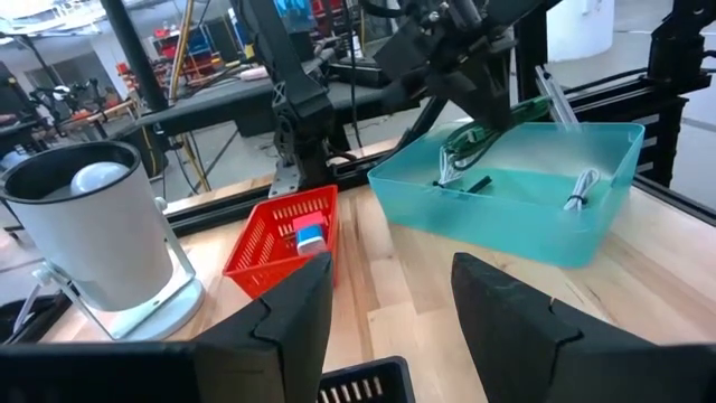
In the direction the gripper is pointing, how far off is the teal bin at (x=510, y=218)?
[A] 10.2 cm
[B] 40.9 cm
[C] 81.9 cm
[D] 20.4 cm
D
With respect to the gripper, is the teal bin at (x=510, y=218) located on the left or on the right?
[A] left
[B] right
B
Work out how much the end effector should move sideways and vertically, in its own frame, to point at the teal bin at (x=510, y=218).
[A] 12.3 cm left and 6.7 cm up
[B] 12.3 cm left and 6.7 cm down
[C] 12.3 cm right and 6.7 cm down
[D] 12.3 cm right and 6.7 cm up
C
